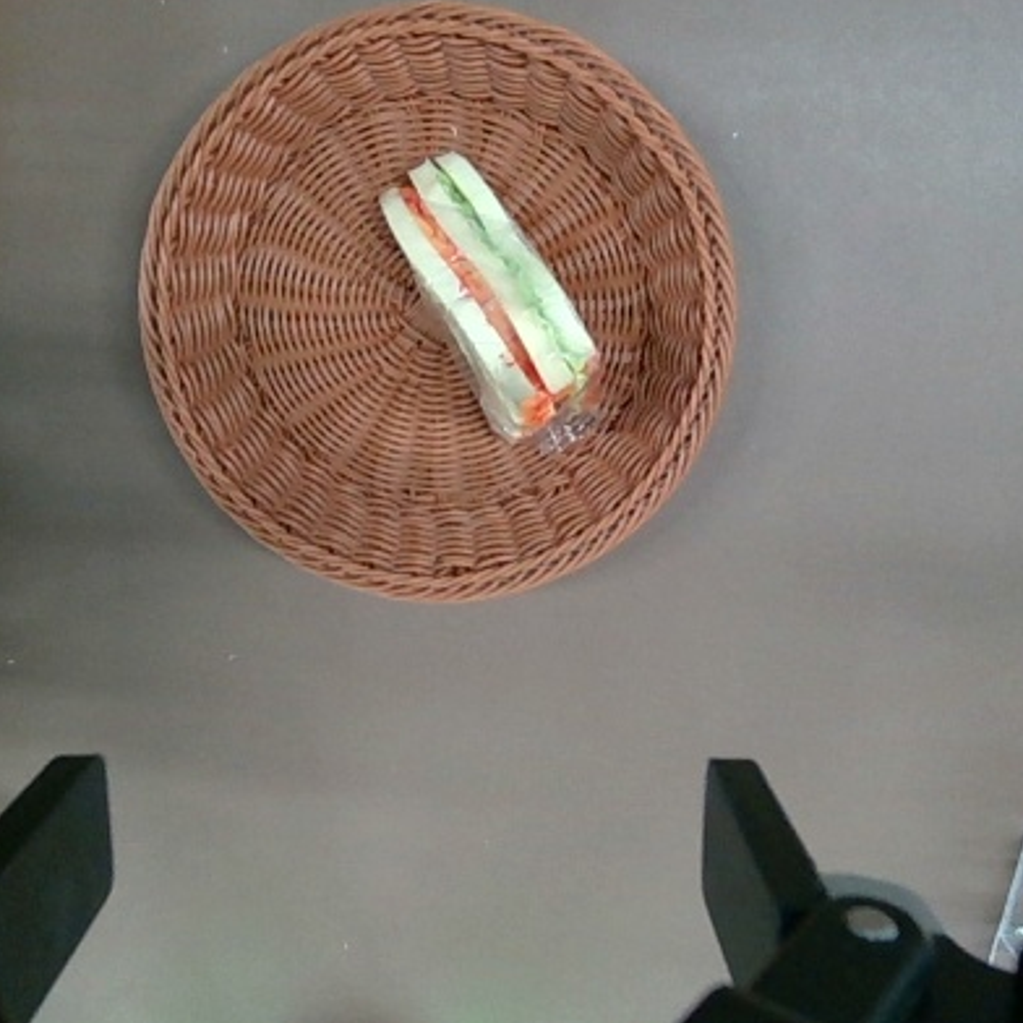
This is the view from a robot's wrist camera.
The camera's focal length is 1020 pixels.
**Question:** Could the gripper sweep through the whole left half of the photo and hit the part of the basket @ 317,403?
**Answer:** Yes.

**Question:** Claim one: the basket @ 317,403 is bigger than the sandwich. Claim two: the sandwich is bigger than the basket @ 317,403. Which claim is false, claim one or claim two?
**Answer:** Claim two.

**Question:** Would a sleeve tailored to the sandwich be too loose on the basket @ 317,403?
**Answer:** No.

